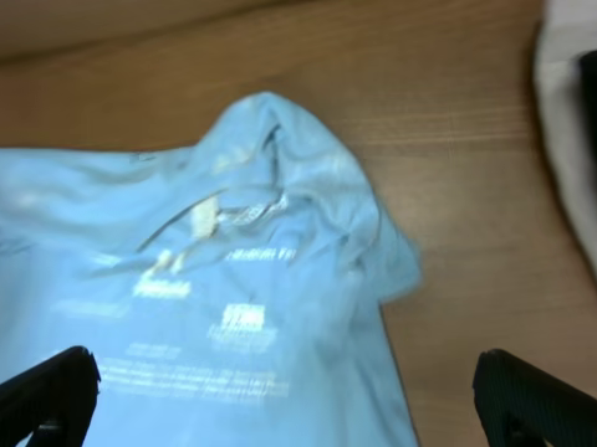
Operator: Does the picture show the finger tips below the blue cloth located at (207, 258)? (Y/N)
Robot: Y
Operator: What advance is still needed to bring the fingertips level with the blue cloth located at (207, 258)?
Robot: 10.6 inches
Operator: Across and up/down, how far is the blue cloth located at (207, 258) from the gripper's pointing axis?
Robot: 3.0 inches left, 4.9 inches down
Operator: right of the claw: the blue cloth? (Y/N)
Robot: N
